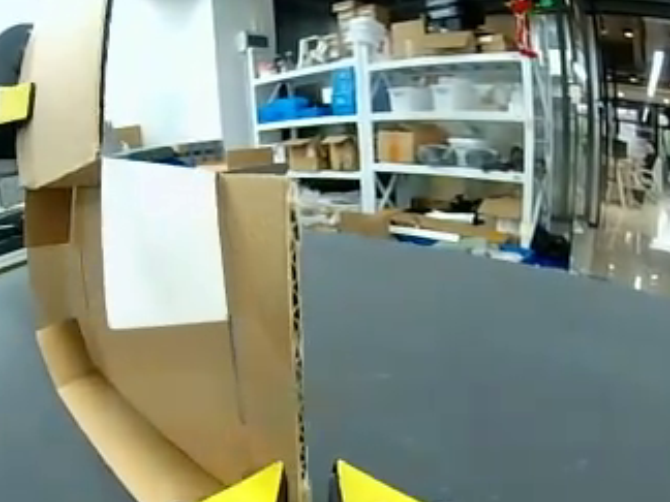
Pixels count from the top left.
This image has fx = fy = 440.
How far does the surface at (369, 240) lie from the point of view of this shot? Measure in cm. A rough figure will do. Tell me briefly. Seen from the camera, the surface at (369, 240) lies at a depth of 64 centimeters.
How far does the surface at (50, 284) lie from the point of view of this shot? Measure in cm. A rough figure will do. Tell me briefly. Seen from the camera, the surface at (50, 284) lies at a depth of 29 centimeters.
How far does the surface at (207, 360) lie from the point of view of this shot? Measure in cm. A rough figure will do. Tell me briefly. Seen from the camera, the surface at (207, 360) lies at a depth of 14 centimeters.
How far does the surface at (561, 220) lie from the point of view of this shot? Measure in cm. A rough figure will do. Tell me briefly. Seen from the camera, the surface at (561, 220) lies at a depth of 242 centimeters.
How far does the surface at (443, 79) lie from the point of view of this shot? Measure in cm. A rough figure will do. Tell me briefly. Seen from the camera, the surface at (443, 79) lies at a depth of 262 centimeters.
How far does the surface at (458, 5) lie from the point of view of this shot? Measure in cm. A rough figure will do. Tell me briefly. Seen from the camera, the surface at (458, 5) lies at a depth of 227 centimeters.
